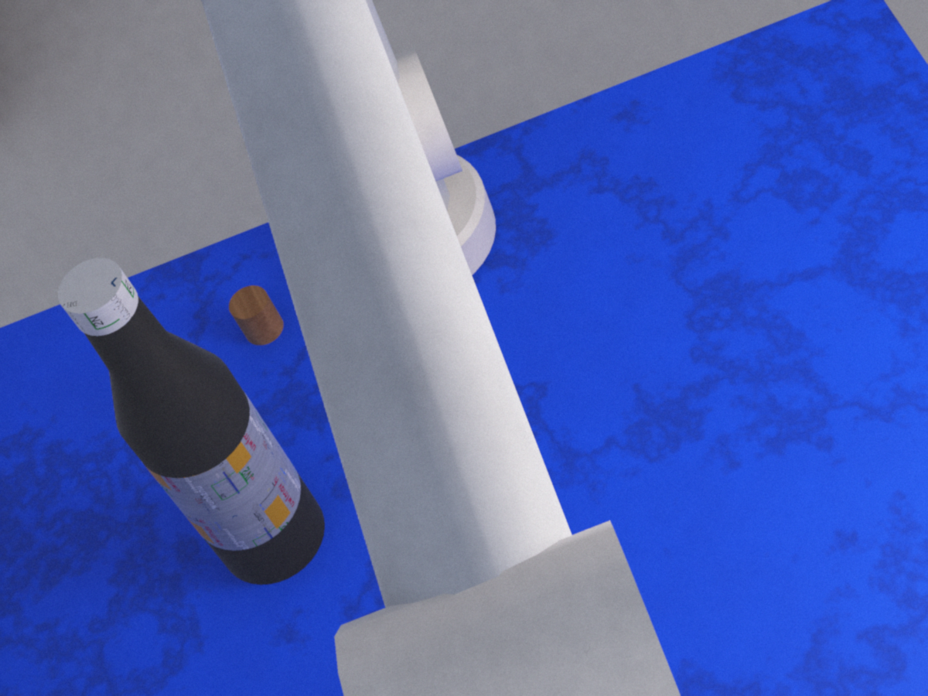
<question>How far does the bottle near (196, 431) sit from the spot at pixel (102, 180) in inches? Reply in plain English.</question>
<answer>The spot at pixel (102, 180) and the bottle near (196, 431) are 54.2 inches apart.</answer>
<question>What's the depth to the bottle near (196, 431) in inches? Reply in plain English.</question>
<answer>The bottle near (196, 431) has a depth from the camera of 30.2 inches.</answer>
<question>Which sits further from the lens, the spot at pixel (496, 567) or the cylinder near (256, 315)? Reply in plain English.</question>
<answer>Of the cylinder near (256, 315) and the spot at pixel (496, 567), the one sitting further away is the cylinder near (256, 315).</answer>
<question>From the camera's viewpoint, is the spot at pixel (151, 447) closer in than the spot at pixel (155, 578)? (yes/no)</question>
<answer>yes</answer>
